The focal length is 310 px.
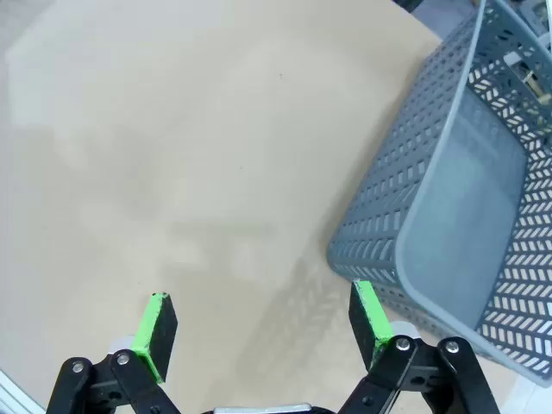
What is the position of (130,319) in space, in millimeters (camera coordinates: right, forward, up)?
(-116, 225, -84)

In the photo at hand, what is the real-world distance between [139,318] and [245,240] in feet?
0.35

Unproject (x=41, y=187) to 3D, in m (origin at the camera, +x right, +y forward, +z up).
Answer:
(-0.203, 0.220, 0.023)

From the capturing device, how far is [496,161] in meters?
0.31

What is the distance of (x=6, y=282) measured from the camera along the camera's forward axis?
0.667 feet

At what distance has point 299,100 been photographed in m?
0.27

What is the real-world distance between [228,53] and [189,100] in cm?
6.1

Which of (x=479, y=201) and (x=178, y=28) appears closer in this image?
(x=178, y=28)

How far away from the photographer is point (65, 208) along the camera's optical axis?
22.3 cm

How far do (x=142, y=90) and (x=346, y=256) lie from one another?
0.721 ft

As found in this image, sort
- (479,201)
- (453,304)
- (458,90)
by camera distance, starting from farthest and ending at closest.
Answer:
(479,201), (453,304), (458,90)

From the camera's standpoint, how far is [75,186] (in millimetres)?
227

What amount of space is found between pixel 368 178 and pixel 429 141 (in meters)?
0.10

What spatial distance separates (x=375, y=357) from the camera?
0.318 ft

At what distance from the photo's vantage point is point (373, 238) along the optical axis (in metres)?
0.18

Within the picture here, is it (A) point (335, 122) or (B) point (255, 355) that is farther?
(A) point (335, 122)

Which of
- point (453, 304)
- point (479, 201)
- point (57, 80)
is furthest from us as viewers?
point (479, 201)

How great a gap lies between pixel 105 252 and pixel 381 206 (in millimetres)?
211

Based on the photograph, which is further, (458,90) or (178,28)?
(178,28)

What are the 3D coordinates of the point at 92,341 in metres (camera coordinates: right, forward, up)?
(-0.151, 0.215, -0.106)

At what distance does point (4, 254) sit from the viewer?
20.6 centimetres

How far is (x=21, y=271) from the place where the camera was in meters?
0.21

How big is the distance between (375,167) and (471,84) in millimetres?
202
